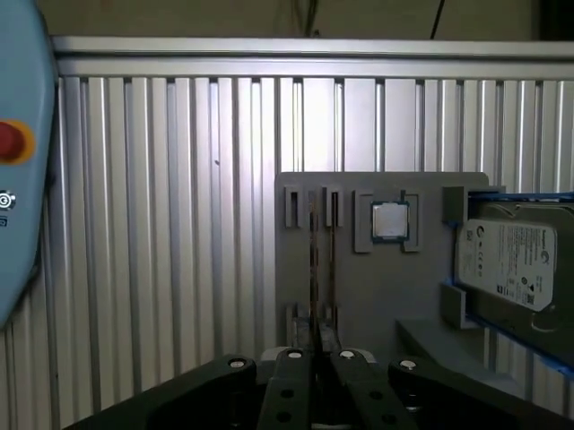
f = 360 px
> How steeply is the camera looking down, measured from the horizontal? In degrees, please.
87 deg
